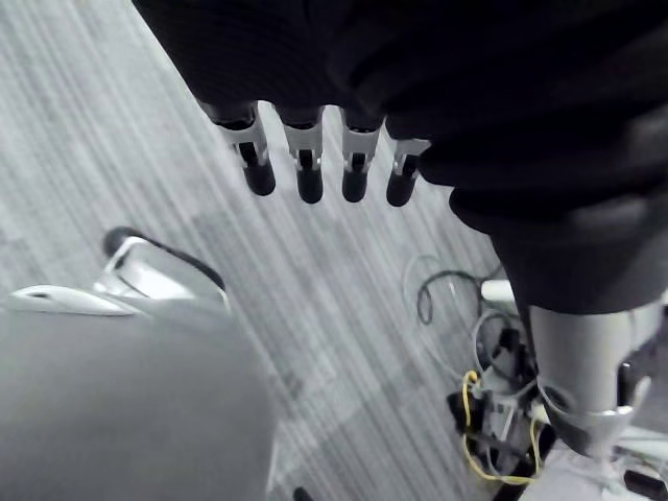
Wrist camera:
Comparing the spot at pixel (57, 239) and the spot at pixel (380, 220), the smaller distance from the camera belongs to the spot at pixel (57, 239).
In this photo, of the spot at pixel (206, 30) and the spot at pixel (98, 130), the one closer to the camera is the spot at pixel (206, 30).
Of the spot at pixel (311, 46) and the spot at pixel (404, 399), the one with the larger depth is the spot at pixel (404, 399).
